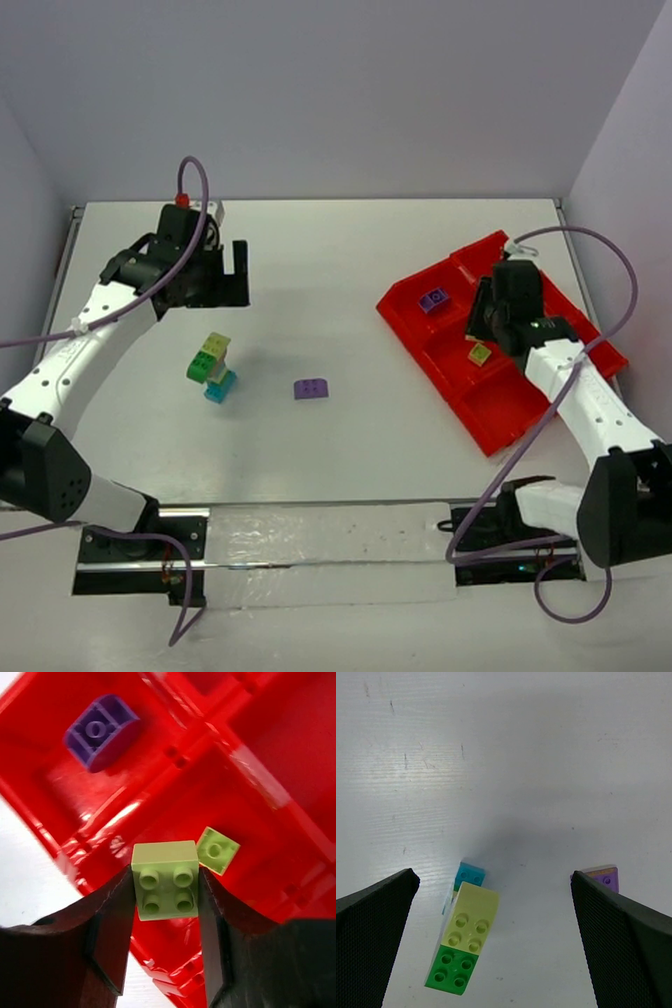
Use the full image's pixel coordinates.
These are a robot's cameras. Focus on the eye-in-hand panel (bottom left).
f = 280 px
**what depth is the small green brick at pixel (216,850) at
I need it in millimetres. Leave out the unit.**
235

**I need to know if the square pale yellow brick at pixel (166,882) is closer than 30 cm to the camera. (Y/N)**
Y.

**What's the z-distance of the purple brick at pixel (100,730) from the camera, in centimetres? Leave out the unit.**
22.5

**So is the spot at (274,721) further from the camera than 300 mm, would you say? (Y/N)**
N.

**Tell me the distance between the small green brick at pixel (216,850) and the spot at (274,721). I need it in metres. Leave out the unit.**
0.123

